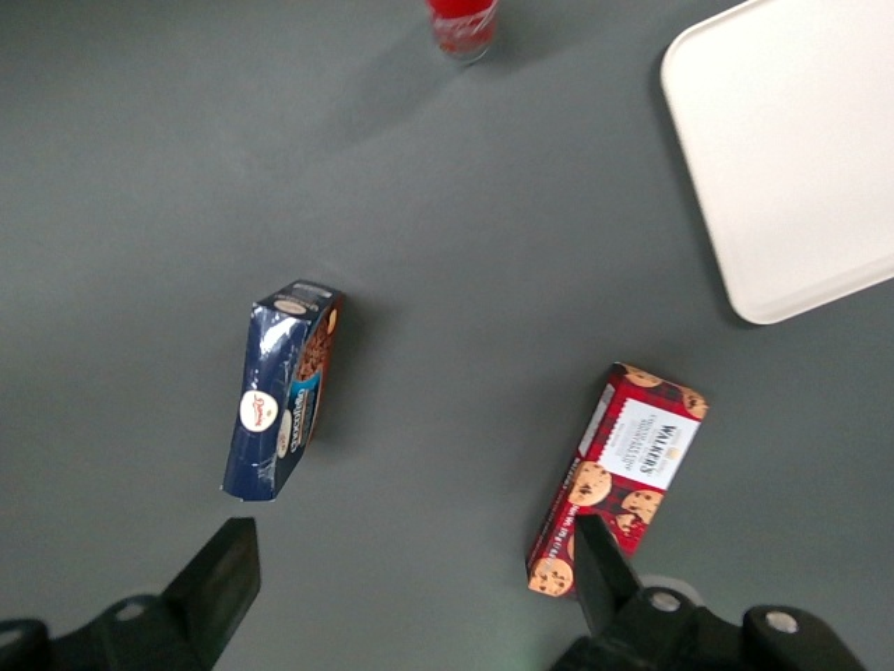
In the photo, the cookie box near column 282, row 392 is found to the left of the gripper.
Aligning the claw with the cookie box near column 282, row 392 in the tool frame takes 0.11 m to the left and 0.02 m down.
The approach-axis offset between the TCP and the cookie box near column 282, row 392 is 0.23 m.
